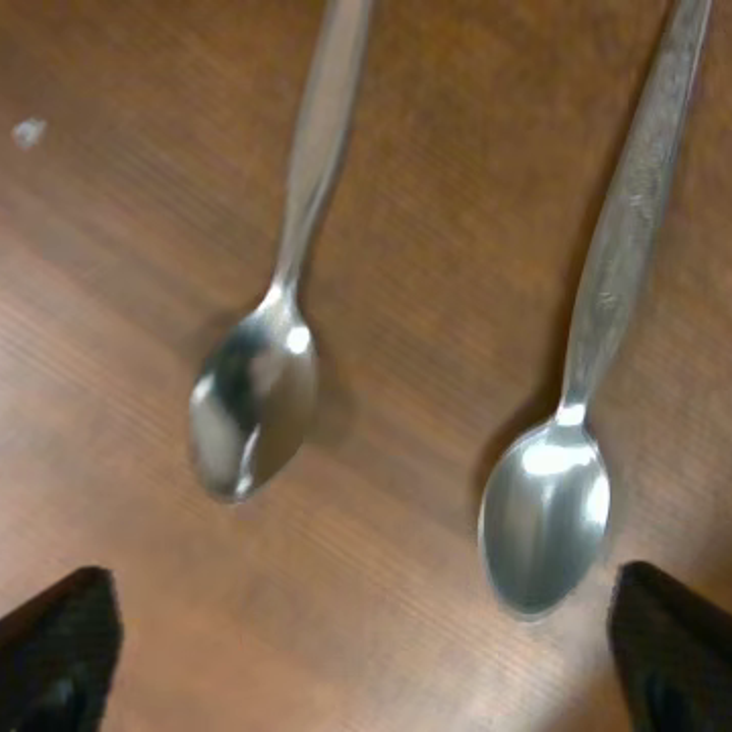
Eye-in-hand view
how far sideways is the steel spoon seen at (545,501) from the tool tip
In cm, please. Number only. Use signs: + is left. -4.0
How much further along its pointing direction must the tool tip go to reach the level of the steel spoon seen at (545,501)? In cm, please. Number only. 4.9
